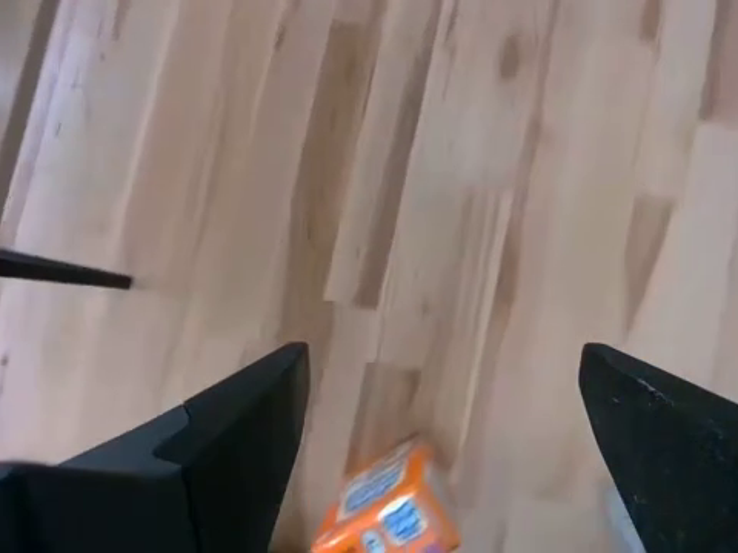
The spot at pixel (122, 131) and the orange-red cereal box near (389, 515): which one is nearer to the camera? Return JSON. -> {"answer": "orange-red cereal box near (389, 515)"}
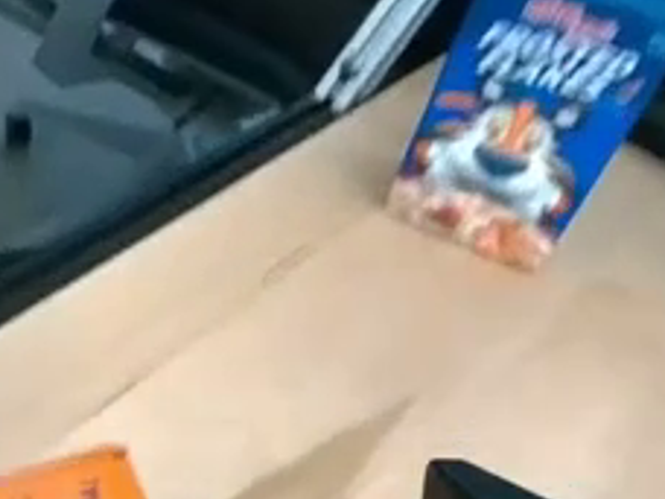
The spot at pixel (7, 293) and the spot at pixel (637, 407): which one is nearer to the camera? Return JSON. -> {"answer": "spot at pixel (7, 293)"}
